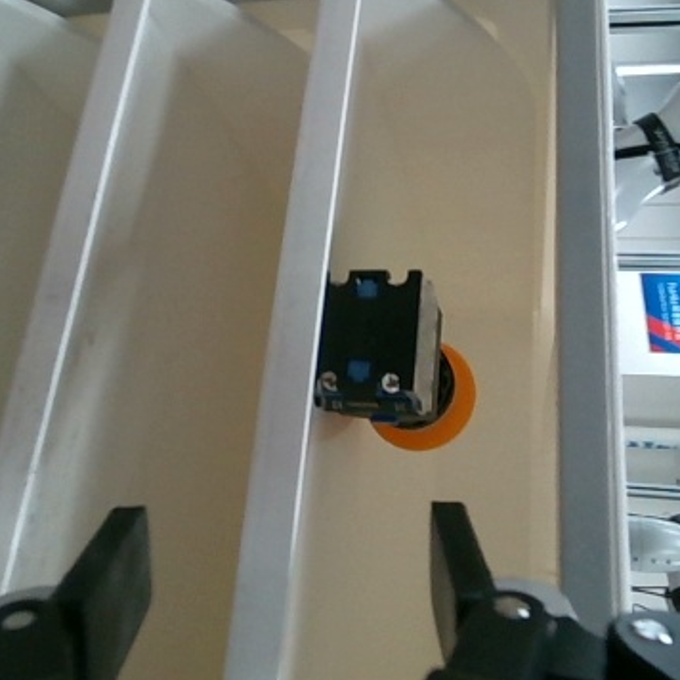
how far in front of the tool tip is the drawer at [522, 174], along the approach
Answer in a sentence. Counting only the direction the gripper points, the drawer at [522, 174] is ahead of the jaw tips by 3.7 inches.
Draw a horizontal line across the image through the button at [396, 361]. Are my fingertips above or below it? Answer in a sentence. The fingertips appear below the button at [396, 361] in the image.
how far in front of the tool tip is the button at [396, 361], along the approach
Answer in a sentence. Counting only the direction the gripper points, the button at [396, 361] is ahead of the jaw tips by 0.9 inches.
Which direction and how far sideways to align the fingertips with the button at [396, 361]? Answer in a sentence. To line the gripper up with the button at [396, 361], it needs to move 1.0 inches to the right.
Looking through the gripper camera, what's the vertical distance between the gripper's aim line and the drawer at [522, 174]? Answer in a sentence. In the gripper's frame, the drawer at [522, 174] sits relative to its pointing line, up or down, at 3.3 inches up.
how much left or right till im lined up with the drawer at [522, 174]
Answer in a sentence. Compared with the fingertips, the drawer at [522, 174] sits off to the side by 2.9 inches to the right.
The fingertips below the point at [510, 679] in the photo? No.
